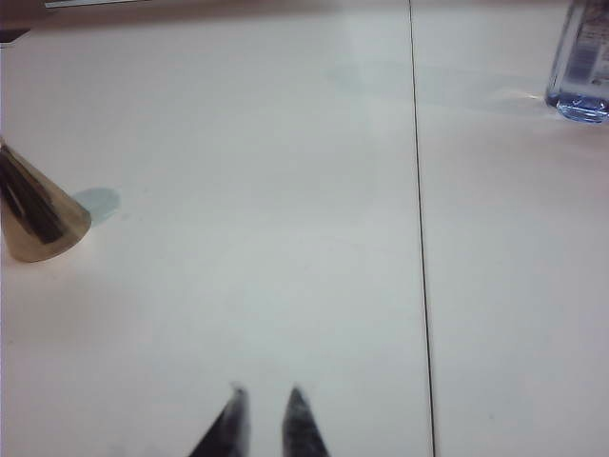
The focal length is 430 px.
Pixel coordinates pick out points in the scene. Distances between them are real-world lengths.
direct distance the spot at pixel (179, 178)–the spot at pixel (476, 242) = 20.7 centimetres
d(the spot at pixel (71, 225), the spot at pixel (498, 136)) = 29.4 centimetres
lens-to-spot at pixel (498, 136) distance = 31.0 centimetres
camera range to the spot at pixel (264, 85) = 41.0 centimetres
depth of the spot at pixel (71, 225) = 27.5 centimetres
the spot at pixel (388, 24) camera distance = 48.4 centimetres
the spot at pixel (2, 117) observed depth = 42.0 centimetres
